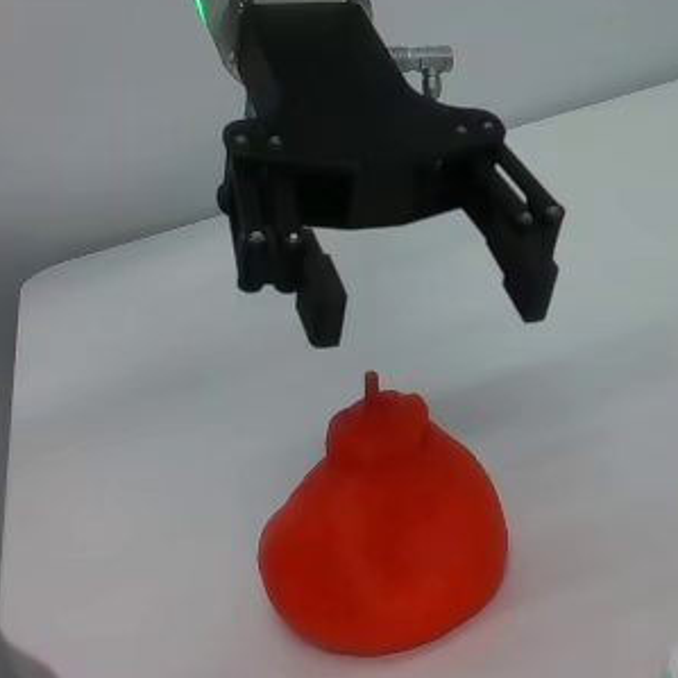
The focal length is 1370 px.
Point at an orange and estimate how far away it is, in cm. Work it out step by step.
Pixel: (382, 538)
Opposite edges: (325, 648), (454, 440)
Size in pixels = √((454 − 325)² + (648 − 440)²) = 245 px
Real size ≈ 7.9 cm
Depth = focal length × real size ÷ size in pixels = 1370 × 7.9 ÷ 245 = 44.2 cm
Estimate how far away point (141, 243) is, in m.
0.889
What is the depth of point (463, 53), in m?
0.933
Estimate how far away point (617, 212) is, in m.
0.774
